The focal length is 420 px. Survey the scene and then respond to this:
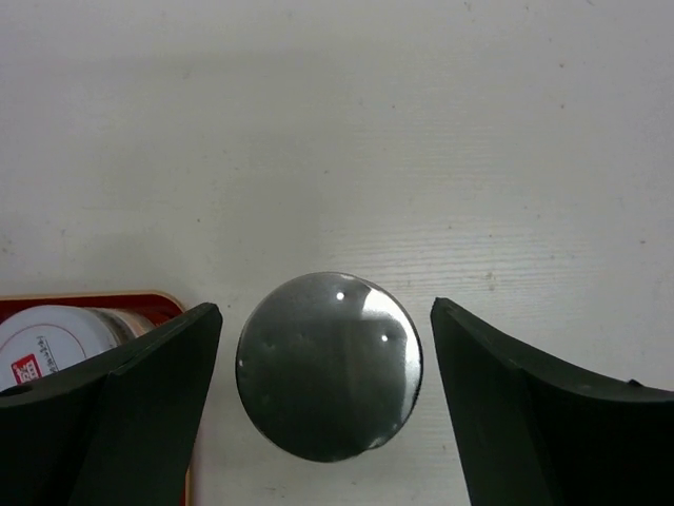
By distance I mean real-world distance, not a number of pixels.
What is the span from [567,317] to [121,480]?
0.869ft

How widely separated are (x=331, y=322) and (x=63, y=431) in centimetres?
7.3

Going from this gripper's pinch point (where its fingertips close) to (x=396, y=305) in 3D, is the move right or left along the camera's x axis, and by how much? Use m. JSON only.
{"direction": "right", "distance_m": 0.023}

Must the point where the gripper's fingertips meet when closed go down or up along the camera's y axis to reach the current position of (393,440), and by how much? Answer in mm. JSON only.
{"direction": "down", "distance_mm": 96}

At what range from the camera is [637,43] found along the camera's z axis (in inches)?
11.64

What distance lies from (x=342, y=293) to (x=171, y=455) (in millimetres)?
64

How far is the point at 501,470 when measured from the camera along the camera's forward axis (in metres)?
0.090

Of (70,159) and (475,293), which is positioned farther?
(70,159)

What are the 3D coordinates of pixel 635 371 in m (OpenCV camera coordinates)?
(0.187, 0.073, 0.258)

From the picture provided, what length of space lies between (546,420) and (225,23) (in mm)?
345

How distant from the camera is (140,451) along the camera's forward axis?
3.62 inches

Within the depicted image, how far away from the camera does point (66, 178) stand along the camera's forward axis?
0.986ft

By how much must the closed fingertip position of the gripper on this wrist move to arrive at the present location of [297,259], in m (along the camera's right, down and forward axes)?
(-0.023, -0.017, 0.132)

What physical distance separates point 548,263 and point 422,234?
3.32 inches

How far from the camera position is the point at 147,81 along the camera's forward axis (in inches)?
12.24

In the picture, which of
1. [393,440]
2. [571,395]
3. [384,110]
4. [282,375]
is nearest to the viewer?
[571,395]

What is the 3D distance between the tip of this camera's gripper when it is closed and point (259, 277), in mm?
140

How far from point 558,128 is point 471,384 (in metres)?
0.248

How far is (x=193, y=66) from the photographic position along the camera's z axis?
31.1 cm

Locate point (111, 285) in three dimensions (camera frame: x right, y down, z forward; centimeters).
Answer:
(-15.8, 2.0, 28.5)

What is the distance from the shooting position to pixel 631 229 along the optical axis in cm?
27.3

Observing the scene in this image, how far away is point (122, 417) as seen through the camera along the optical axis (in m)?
0.084

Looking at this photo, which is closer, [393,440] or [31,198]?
[393,440]

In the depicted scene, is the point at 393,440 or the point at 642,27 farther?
the point at 642,27

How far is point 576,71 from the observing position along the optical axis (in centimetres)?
29.4

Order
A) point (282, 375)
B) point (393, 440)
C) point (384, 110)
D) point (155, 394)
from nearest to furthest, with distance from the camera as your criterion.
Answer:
point (155, 394) < point (282, 375) < point (393, 440) < point (384, 110)

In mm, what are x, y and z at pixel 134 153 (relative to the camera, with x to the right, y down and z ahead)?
(-150, -76, 301)
